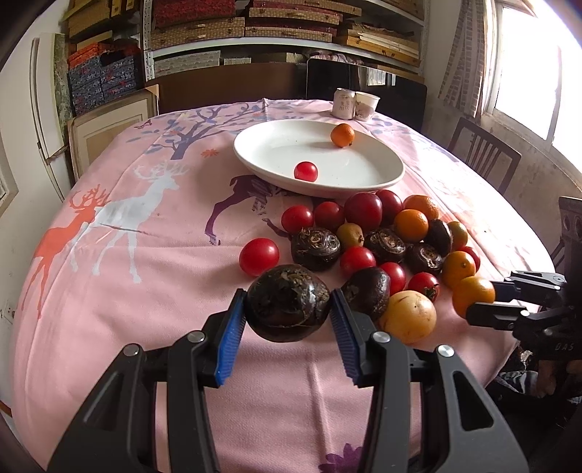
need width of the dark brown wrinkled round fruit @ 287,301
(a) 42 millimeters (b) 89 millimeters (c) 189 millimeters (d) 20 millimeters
a
